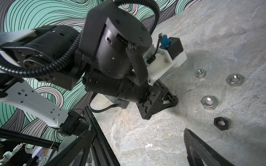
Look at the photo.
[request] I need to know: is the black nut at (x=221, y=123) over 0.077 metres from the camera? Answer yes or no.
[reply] Yes.
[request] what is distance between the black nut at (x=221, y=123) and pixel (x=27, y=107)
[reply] 49.1 centimetres.
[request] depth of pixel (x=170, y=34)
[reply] 46.7 centimetres.
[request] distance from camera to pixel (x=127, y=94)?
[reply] 16.6 centimetres.
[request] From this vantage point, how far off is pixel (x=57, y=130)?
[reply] 37.5 centimetres.
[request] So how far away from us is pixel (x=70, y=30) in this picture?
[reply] 13.6 centimetres.
